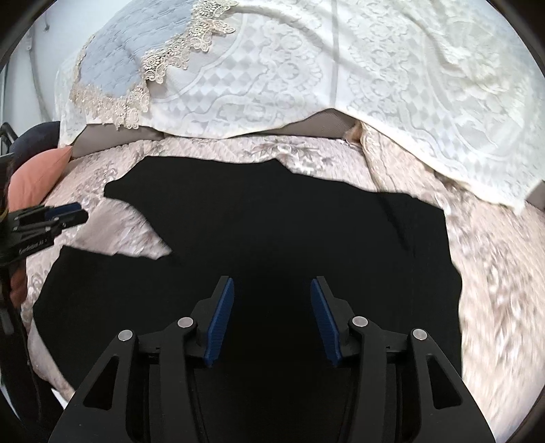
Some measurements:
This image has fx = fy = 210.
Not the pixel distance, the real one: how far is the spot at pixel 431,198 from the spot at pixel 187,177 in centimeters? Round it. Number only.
40
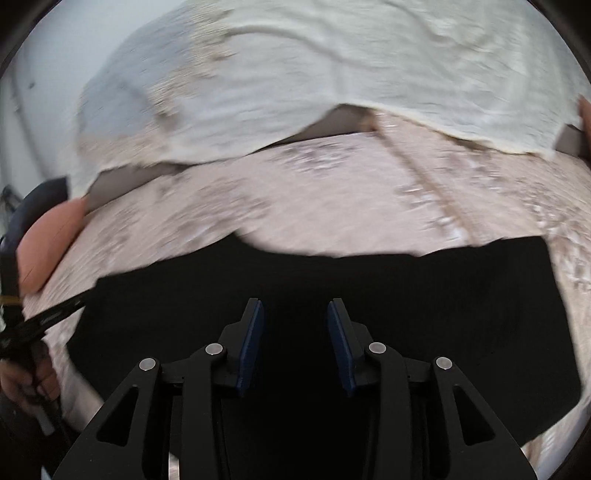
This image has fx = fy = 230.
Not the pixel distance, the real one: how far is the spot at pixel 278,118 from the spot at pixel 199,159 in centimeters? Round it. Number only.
24
